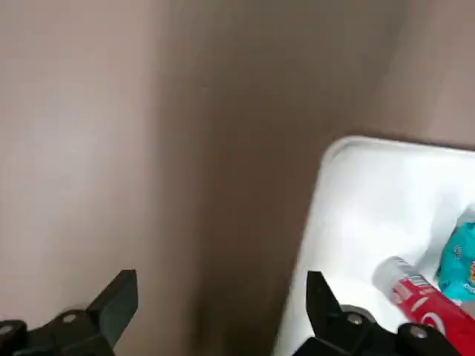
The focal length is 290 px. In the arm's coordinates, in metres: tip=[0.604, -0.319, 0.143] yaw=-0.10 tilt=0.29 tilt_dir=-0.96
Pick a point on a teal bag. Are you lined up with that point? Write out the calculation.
Teal bag: pixel (457, 259)
Where the gripper would land: (205, 187)
Gap right in the image: about 0.297 m
Gap up in the image: about -0.107 m
Image right, in the arm's axes = (cos(yaw), sin(yaw)) = (cos(-0.10), sin(-0.10)) = (0.995, -0.100)
Image up, in the arm's axes = (-sin(yaw), cos(yaw)) = (0.100, 0.995)
Move = gap right * image right + gap up * image up = 0.297 * (0.995, -0.100) + (-0.107) * (0.100, 0.995) = (0.285, -0.136) m
Goal = tip + move = (0.604, -0.319) + (0.285, -0.136) = (0.889, -0.455) m
Length of the move = sqrt(0.285^2 + (-0.136)^2) = 0.316 m
Lined up (within 0.02 m)? 0.316 >= 0.02, so no
